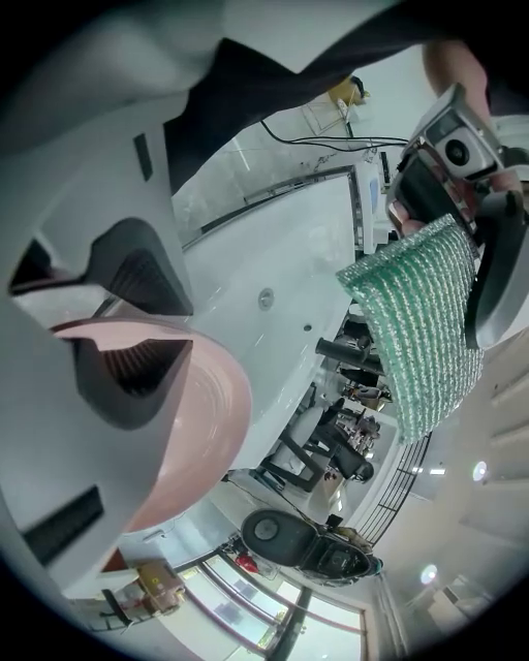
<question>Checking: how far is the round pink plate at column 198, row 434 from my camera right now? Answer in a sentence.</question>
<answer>Looking through the camera, the round pink plate at column 198, row 434 is about 0.153 m away.</answer>
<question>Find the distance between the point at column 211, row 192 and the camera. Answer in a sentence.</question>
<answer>The distance from the camera to the point at column 211, row 192 is 0.706 m.</answer>
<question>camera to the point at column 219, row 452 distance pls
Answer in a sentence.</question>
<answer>Measured from the camera, the point at column 219, row 452 is 0.154 m away.</answer>
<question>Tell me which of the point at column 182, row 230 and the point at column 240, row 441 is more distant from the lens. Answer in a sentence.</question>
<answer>Of the point at column 182, row 230 and the point at column 240, row 441, the more distant from the viewpoint is the point at column 182, row 230.</answer>
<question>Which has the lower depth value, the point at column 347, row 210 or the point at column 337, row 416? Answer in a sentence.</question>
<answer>In the comparison between the point at column 347, row 210 and the point at column 337, row 416, the closer to the camera is the point at column 347, row 210.</answer>
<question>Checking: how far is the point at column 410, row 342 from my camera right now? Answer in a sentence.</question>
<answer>The point at column 410, row 342 appears at a camera distance of 0.053 m.</answer>
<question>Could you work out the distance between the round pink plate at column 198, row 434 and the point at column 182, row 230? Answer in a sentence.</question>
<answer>In the real scene, the round pink plate at column 198, row 434 and the point at column 182, row 230 are separated by 0.892 m, point to point.</answer>
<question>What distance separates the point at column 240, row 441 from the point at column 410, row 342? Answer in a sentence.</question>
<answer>The segment joining the point at column 240, row 441 and the point at column 410, row 342 has a length of 0.187 m.</answer>
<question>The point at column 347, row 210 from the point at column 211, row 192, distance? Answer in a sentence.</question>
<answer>The Euclidean distance from the point at column 347, row 210 to the point at column 211, row 192 measures 0.814 m.</answer>
